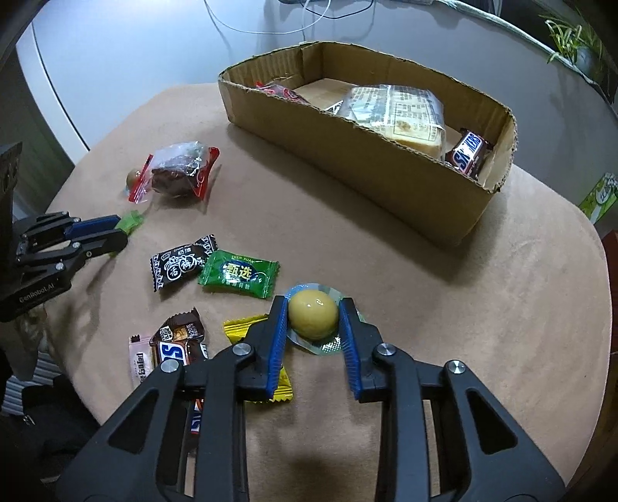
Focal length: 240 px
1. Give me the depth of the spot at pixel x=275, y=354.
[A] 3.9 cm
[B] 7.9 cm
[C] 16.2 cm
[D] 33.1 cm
[B]
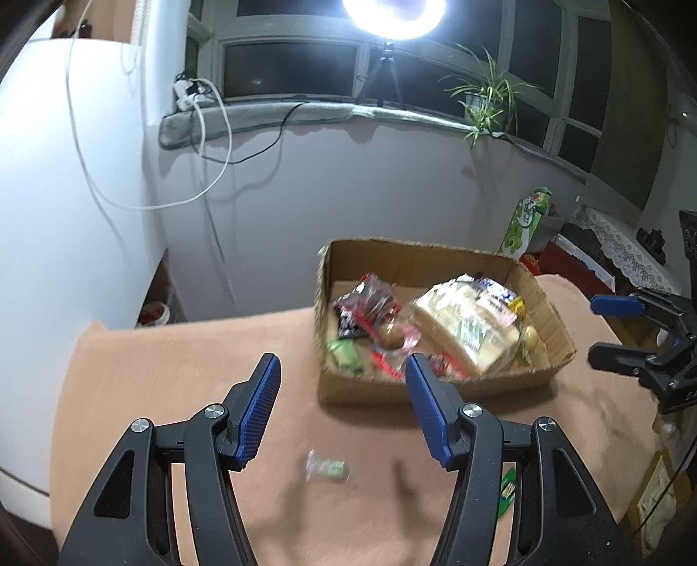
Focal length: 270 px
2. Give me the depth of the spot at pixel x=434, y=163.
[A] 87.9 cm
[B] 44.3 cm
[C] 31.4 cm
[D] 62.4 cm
[D]
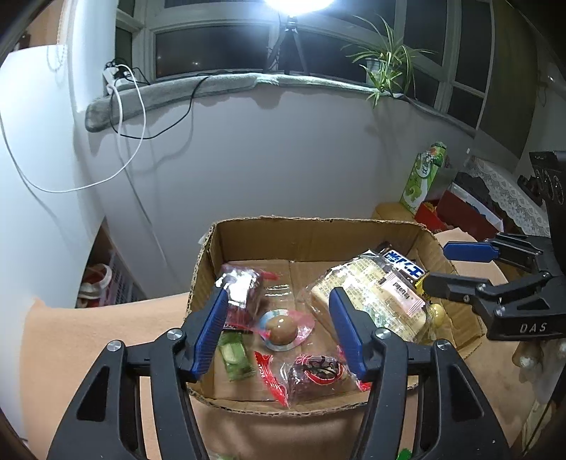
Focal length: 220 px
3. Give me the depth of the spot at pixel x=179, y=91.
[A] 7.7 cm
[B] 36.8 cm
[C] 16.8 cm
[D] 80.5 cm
[B]
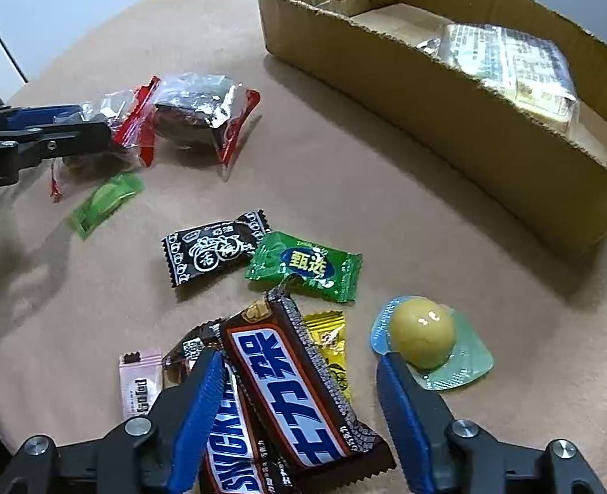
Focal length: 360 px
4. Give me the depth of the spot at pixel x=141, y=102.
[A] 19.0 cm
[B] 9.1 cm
[A]
